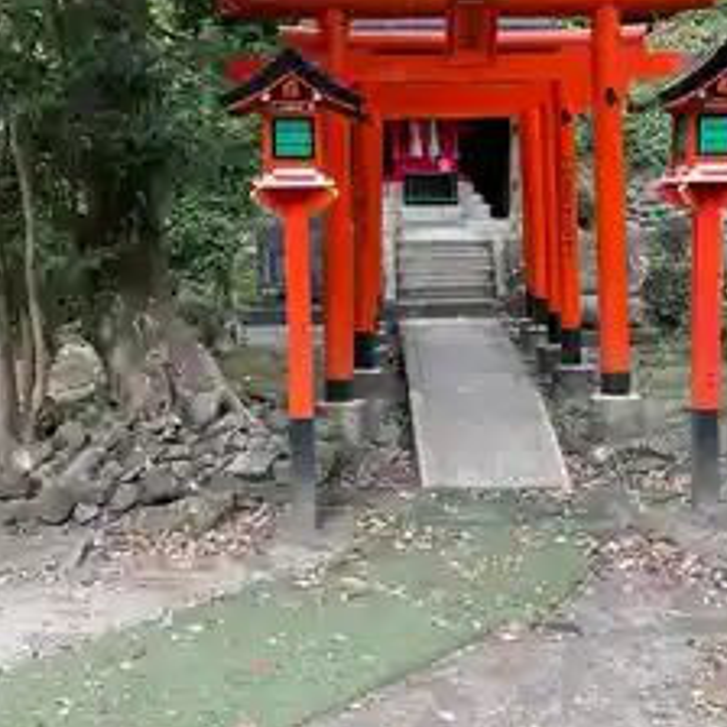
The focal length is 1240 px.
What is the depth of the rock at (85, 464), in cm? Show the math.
Edge pixels: (104, 443), (63, 487)
True size ~ 32.8 cm
Size in the image = sqrt((104 - 63)**2 + (487 - 443)**2) = 60 px
Distance = focal length * true size / size in the image = 1240 * 32.8 / 60 = 677.9 cm
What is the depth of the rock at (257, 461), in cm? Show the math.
Edge pixels: (226, 471), (281, 439)
True size ~ 34.7 cm
Size in the image = sqrt((281 - 226)**2 + (471 - 439)**2) = 64 px
Distance = focal length * true size / size in the image = 1240 * 34.7 / 64 = 672.3 cm
